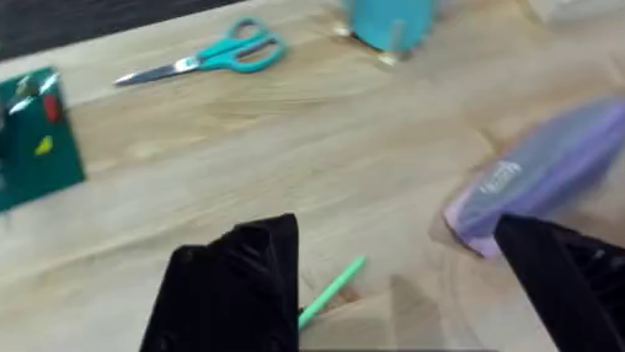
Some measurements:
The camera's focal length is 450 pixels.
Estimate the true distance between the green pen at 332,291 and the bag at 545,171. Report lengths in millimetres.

227mm

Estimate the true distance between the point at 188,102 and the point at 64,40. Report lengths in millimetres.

1400mm

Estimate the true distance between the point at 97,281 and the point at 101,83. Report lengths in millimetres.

239mm

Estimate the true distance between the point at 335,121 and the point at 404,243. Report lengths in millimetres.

162mm

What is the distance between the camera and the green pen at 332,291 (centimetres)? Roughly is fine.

45cm

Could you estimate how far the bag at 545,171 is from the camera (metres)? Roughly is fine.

0.42m

